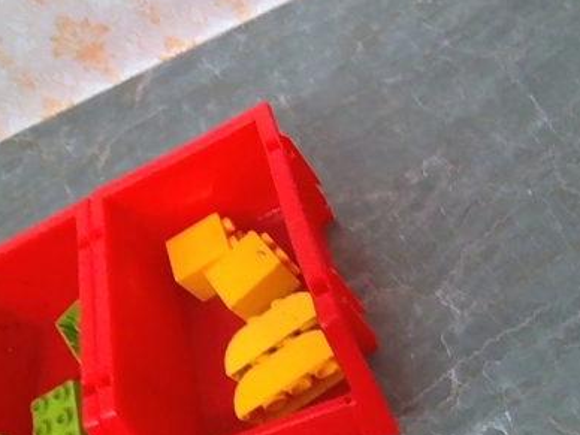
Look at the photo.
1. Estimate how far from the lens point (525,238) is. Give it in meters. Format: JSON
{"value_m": 0.304}
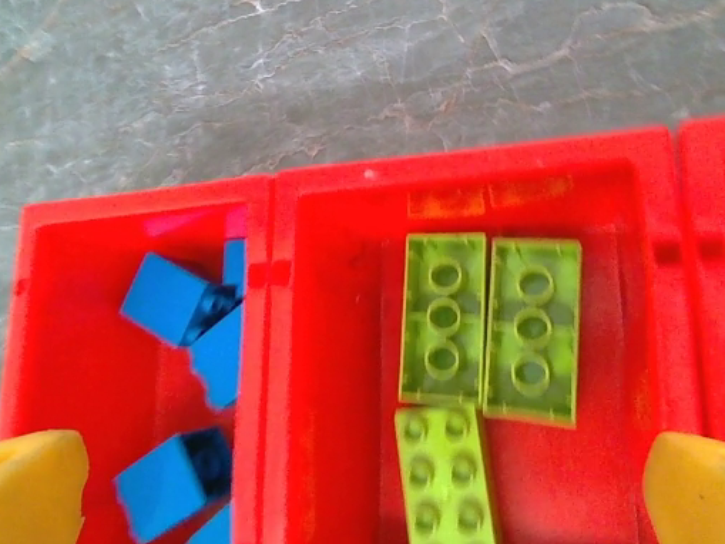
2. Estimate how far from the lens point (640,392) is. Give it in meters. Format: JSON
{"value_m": 0.173}
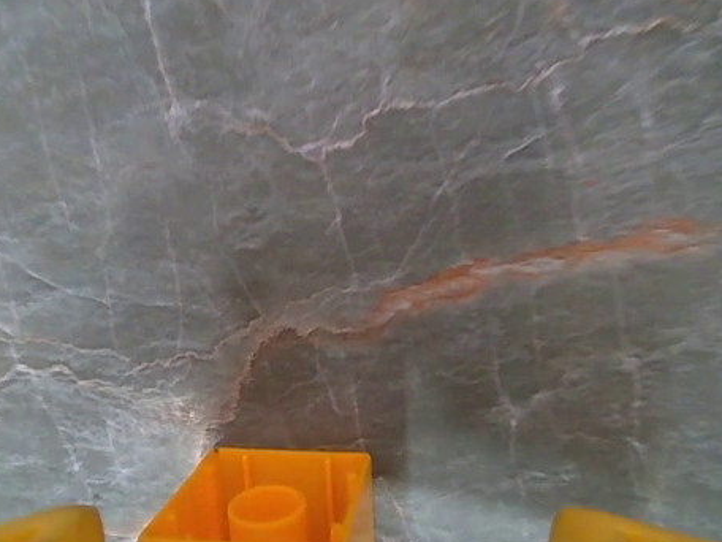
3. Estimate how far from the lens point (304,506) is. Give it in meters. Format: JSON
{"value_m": 0.101}
